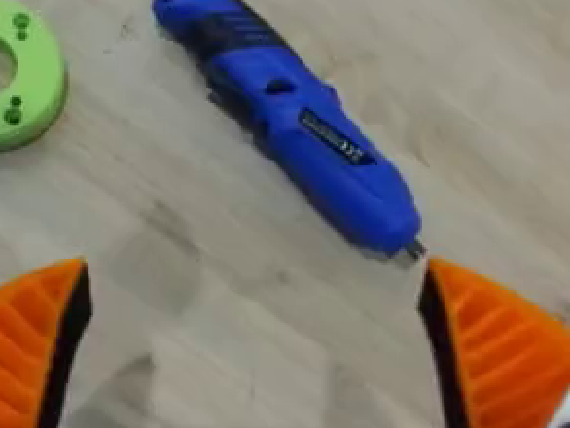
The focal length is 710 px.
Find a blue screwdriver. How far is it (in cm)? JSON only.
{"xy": [281, 102], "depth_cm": 40.1}
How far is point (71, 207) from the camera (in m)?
0.409
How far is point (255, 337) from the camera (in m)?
0.414
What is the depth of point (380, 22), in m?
0.467
